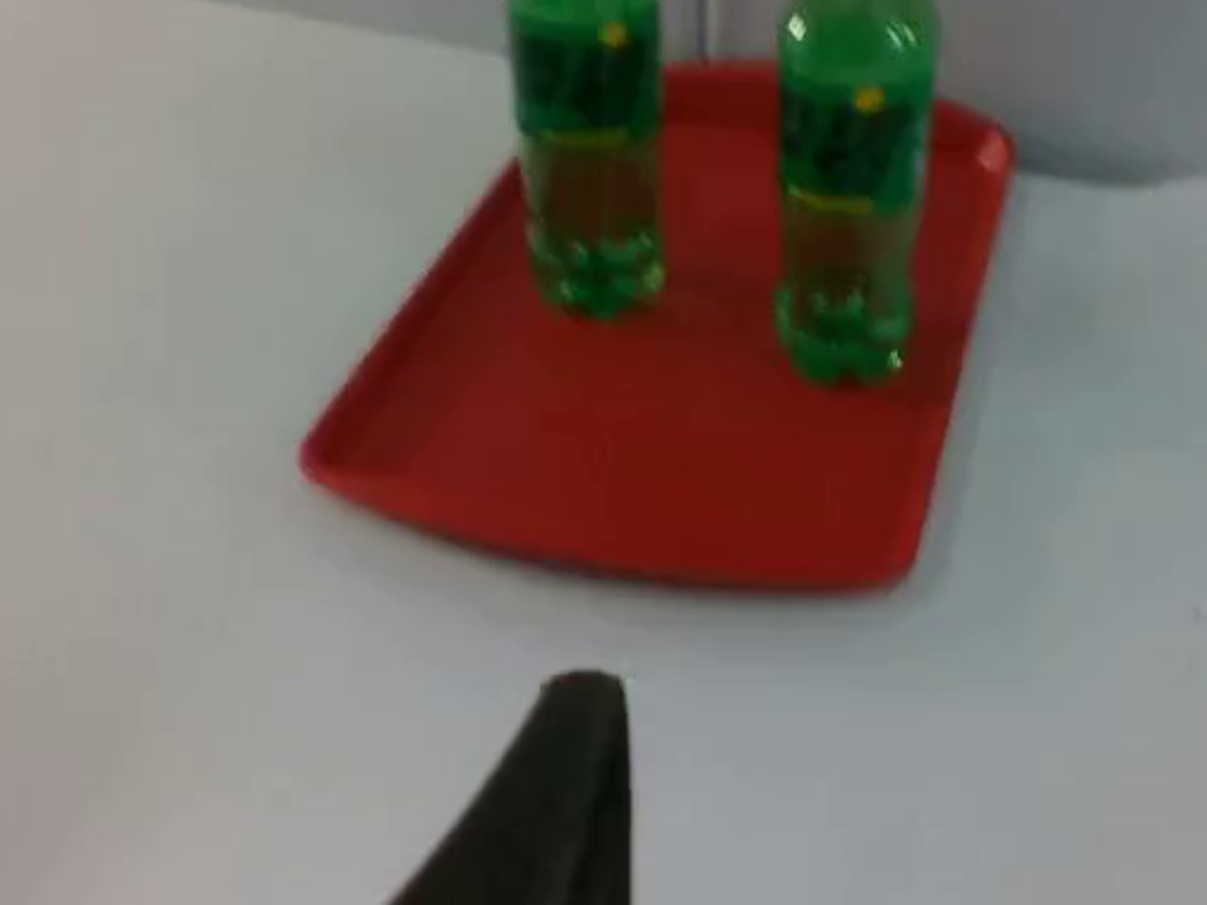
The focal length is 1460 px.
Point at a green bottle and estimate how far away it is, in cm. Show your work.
Position in the image: (584, 15)
Edge pixels: (513, 49), (659, 44)
Span in the image = sqrt((659 - 513)**2 + (49 - 44)**2) = 146 px
Physical span ~ 6.0 cm
Depth = focal length * physical span / span in the image = 1460 * 6.0 / 146 = 60.0 cm
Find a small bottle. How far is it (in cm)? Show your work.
Position in the image: (862, 22)
Edge pixels: (784, 98), (933, 100)
Span in the image = sqrt((933 - 784)**2 + (100 - 98)**2) = 149 px
Physical span ~ 5.7 cm
Depth = focal length * physical span / span in the image = 1460 * 5.7 / 149 = 55.9 cm
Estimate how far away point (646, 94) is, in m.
0.620
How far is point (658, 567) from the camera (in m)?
0.537
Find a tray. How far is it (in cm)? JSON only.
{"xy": [658, 447], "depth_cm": 61.2}
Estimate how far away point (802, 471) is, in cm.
59.7
